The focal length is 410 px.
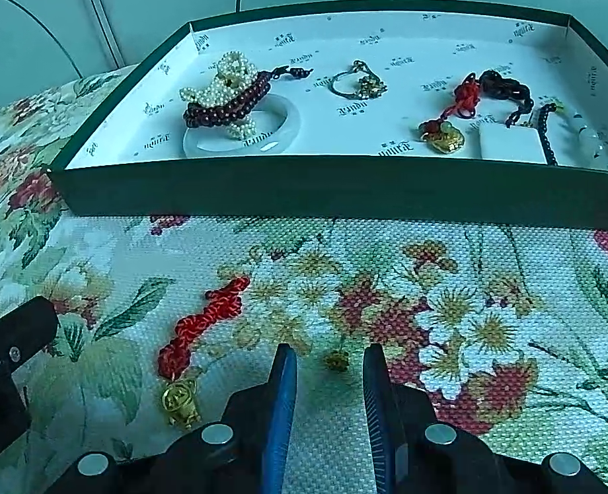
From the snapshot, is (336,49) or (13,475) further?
(336,49)

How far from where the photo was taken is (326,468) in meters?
0.114

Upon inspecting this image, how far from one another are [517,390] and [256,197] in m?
0.132

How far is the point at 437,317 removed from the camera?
5.61 inches

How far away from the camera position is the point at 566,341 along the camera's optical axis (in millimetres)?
125

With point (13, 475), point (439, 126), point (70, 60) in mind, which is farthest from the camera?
point (70, 60)

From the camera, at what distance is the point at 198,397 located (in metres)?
0.137

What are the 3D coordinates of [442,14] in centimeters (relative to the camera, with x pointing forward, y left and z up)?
(27.4, -10.7, 18.7)

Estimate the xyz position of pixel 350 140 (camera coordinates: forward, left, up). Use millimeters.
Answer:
(215, -25, 58)

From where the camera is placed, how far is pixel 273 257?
0.569ft

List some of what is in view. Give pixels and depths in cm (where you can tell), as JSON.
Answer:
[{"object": "small gold bead", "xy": [337, 360], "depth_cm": 13.8}, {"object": "floral tablecloth", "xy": [560, 358], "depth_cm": 12.1}, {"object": "gold charm", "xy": [447, 143], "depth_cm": 19.5}, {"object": "white rectangular pendant", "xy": [507, 141], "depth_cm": 19.1}, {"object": "white bangle", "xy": [286, 128]}, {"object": "green tray", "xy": [377, 199], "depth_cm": 16.6}]

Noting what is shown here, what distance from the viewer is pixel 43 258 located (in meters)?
0.201

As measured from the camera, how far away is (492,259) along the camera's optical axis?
154 mm

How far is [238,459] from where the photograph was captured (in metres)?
0.074

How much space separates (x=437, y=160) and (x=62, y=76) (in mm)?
512

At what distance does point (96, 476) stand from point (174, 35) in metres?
0.334

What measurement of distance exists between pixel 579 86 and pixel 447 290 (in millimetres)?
211
